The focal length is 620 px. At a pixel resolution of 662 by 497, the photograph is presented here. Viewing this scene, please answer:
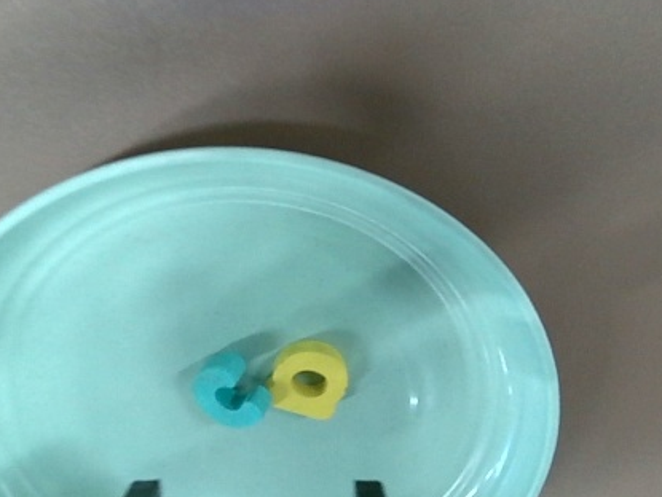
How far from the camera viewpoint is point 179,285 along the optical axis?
184mm

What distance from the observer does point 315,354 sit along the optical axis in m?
0.19

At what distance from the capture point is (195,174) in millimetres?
158

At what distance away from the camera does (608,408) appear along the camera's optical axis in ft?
0.73

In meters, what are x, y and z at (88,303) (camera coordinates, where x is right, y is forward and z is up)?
(-0.074, 0.183, -0.017)

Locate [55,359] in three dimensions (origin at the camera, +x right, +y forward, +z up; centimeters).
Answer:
(-8.8, 18.9, -3.5)

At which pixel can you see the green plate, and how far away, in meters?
[67,336], 0.187 meters

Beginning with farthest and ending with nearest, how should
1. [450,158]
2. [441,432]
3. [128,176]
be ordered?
1. [441,432]
2. [450,158]
3. [128,176]

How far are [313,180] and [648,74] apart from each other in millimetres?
97

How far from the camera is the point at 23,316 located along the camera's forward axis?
0.586 ft

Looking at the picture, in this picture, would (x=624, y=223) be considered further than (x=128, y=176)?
Yes

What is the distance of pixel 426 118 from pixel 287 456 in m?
0.12

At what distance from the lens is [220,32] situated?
160mm

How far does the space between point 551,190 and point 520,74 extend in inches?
1.42

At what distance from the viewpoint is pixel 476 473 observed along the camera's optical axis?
211mm

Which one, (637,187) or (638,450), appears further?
(638,450)

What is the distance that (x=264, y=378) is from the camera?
20.0 centimetres

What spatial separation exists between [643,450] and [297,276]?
0.15m
